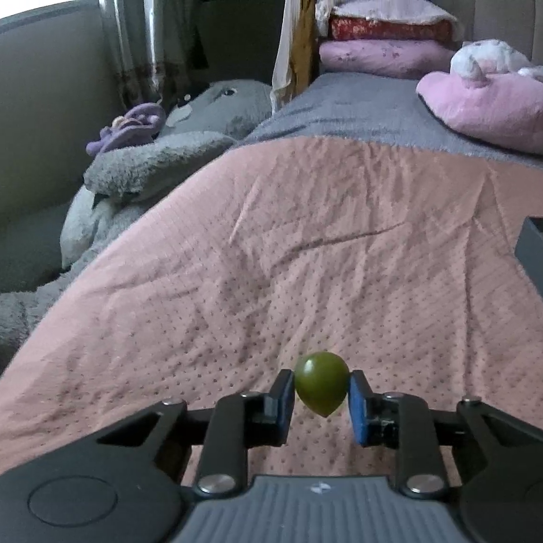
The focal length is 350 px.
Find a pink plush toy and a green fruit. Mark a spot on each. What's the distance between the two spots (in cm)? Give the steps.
Pink plush toy: pixel (520, 111), depth ≈ 44.9 cm
Green fruit: pixel (321, 376), depth ≈ 14.5 cm
Difference in the image plane ≈ 46.4 cm
Depth difference = 44.9 − 14.5 = 30.4 cm
Total distance = √(difference in the image plane² + depth difference²) = √(46.4² + 30.4²) = 55.5 cm
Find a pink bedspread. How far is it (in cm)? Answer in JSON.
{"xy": [373, 254], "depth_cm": 29.7}
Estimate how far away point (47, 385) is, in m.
0.179
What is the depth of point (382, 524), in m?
0.050
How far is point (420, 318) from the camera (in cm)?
24.8
